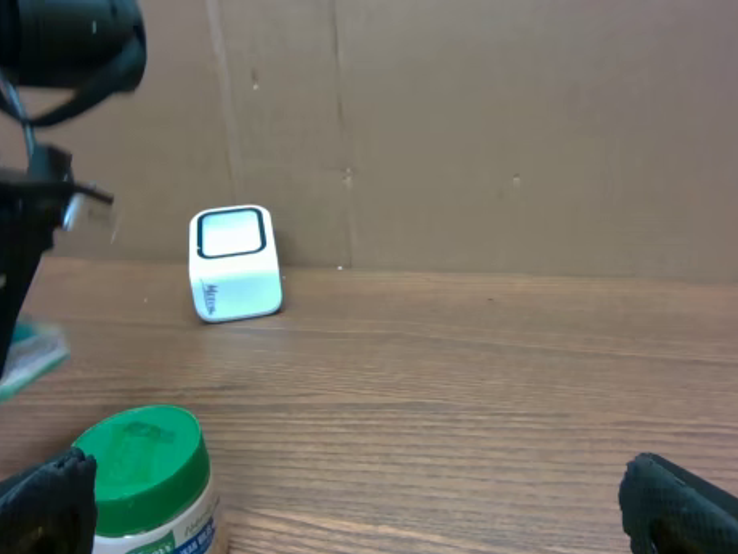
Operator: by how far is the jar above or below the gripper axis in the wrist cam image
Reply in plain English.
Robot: Roughly 13.4 cm down.
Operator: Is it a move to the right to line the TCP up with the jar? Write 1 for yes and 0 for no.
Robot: 0
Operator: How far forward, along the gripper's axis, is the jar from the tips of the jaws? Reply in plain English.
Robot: Approximately 9.9 cm.
